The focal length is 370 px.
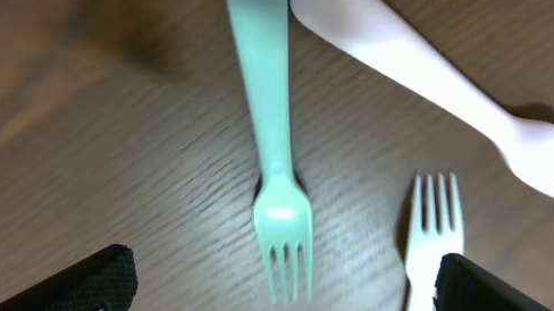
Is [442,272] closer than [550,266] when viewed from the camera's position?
Yes

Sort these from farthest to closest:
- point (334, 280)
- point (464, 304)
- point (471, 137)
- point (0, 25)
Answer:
point (334, 280) > point (471, 137) > point (0, 25) > point (464, 304)

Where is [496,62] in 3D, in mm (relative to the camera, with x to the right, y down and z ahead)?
(85, -36, 140)

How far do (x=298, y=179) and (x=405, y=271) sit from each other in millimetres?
74

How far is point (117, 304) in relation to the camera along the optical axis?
0.296ft

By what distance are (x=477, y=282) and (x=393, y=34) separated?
8.7 cm

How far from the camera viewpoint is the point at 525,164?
0.497 feet

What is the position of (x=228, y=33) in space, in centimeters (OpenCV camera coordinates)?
(-1.7, -4.4, 13.1)

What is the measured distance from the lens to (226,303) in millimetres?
181

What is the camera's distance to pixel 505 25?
13.4 cm

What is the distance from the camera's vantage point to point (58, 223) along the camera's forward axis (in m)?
0.159

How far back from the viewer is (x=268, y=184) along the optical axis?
0.152 m

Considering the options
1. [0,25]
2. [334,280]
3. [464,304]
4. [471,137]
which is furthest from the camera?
[334,280]

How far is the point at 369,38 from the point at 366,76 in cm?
1.6

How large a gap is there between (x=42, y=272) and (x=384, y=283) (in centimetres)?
15.9

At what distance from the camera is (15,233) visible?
160mm

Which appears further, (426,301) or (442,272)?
(426,301)

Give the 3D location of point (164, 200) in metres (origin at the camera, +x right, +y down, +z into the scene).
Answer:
(-0.048, 0.019, 0.157)

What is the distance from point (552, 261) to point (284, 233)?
13.5 centimetres

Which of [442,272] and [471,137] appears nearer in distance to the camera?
[442,272]

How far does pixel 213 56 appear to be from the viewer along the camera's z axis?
134 millimetres

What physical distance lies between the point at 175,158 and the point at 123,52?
44 millimetres

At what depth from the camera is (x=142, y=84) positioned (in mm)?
137
